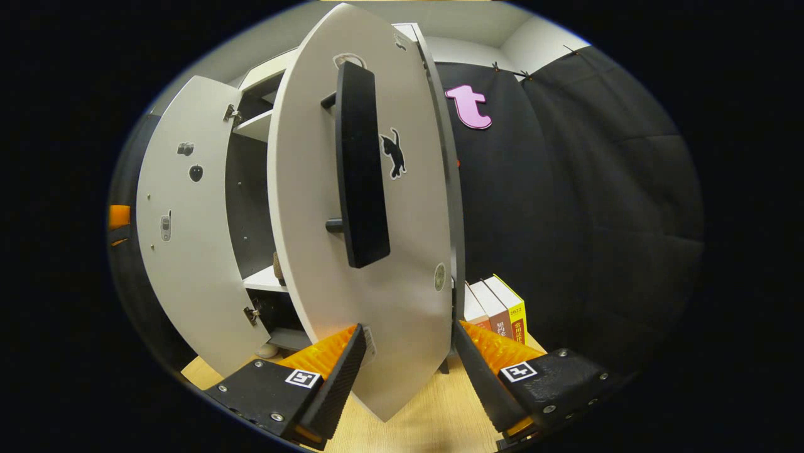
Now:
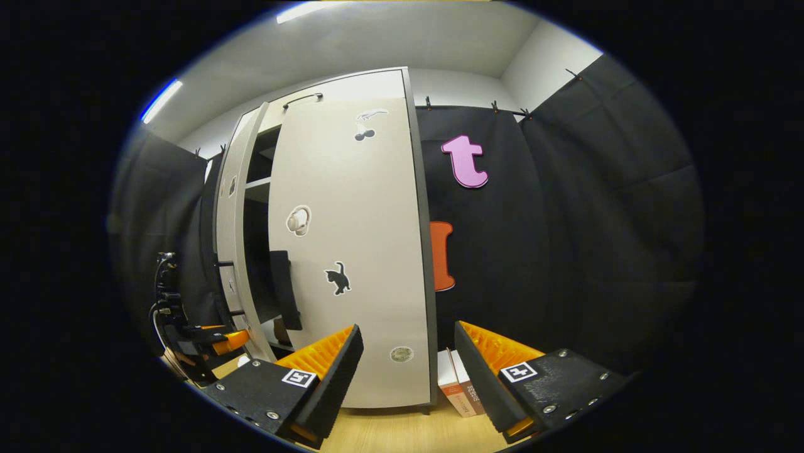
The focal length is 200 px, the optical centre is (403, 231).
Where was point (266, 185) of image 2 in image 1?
[267, 117]
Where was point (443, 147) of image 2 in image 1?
[447, 93]
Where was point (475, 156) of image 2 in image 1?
[478, 103]
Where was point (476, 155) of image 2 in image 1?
[479, 102]
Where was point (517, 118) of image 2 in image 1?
[518, 78]
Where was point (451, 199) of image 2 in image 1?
[456, 138]
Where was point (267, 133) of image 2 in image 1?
[274, 73]
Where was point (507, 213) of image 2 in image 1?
[512, 155]
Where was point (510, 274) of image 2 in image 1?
[517, 215]
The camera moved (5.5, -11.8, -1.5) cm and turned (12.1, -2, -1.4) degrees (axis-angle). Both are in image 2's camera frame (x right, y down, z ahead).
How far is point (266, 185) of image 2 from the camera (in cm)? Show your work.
Match in image 1: (267, 117)
Lens distortion: too large to triangulate
Estimated depth: about 43.5 cm
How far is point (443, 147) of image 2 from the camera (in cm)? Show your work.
Match in image 1: (447, 93)
Lens distortion: too large to triangulate
Estimated depth: about 86.9 cm
